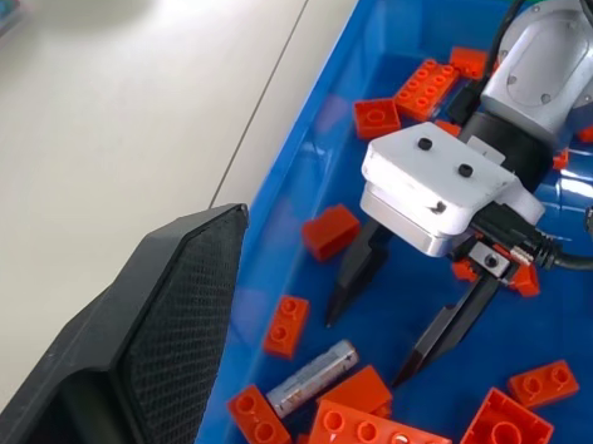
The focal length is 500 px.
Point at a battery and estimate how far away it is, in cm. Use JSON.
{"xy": [312, 376], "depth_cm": 22.2}
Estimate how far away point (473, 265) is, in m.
0.20
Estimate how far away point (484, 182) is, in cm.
17.4
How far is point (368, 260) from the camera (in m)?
0.25
